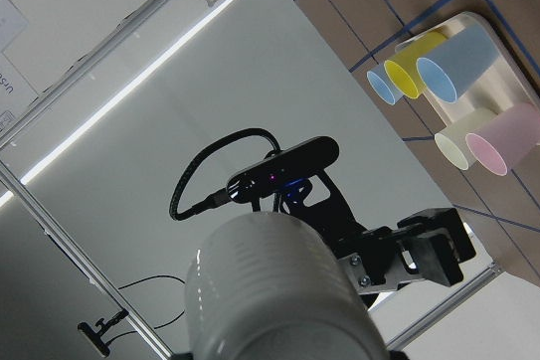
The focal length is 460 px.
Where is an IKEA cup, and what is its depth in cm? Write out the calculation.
Pixel: (451, 68)
Edges: (445, 42), (472, 83)
Size in the image = √((472 - 445)² + (83 - 42)²) = 49 px
True size ≈ 6.3 cm
Depth = focal length × true size / size in the image = 460 × 6.3 / 49 = 59.1 cm
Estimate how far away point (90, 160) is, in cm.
244.6
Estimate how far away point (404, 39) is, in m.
0.823
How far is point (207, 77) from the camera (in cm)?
240.1
